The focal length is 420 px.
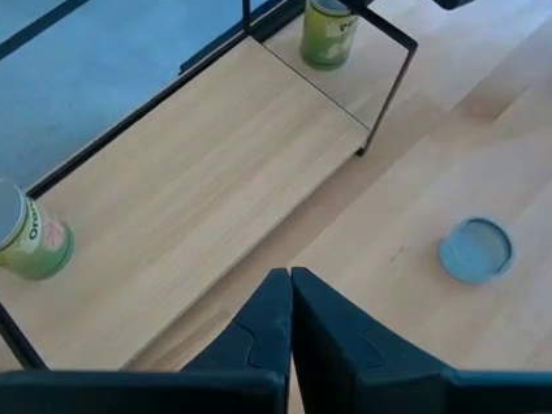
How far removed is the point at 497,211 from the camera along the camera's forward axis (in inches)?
19.73

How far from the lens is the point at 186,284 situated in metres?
0.406

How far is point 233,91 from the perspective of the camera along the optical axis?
0.493 metres

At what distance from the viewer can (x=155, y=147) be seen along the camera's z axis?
46.0cm

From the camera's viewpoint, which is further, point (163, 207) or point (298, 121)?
point (298, 121)

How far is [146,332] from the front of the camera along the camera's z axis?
15.23 inches

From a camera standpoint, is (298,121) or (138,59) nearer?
(298,121)

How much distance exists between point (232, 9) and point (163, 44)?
326 mm

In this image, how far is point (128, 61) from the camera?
63.17 inches

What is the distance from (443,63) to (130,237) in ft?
1.517

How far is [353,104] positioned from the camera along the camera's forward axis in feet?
1.801

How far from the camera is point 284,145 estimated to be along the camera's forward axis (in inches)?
18.49

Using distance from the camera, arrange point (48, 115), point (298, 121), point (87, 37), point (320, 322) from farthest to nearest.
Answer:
point (87, 37) > point (48, 115) > point (298, 121) > point (320, 322)

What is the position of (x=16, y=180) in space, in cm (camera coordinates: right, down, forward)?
(-90.1, -9.3, 139.2)

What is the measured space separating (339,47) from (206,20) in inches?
53.32

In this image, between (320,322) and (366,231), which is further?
(366,231)

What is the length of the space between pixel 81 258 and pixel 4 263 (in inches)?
3.04

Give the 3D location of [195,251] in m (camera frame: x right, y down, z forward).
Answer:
(-0.081, 0.045, 0.419)

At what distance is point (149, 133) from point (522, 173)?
44.2 cm

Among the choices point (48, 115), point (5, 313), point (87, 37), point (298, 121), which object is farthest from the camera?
point (87, 37)

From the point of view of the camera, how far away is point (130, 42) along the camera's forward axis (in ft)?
5.392

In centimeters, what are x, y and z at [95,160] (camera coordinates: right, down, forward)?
(-19.9, -5.1, 45.1)

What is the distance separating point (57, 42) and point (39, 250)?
5.241 feet
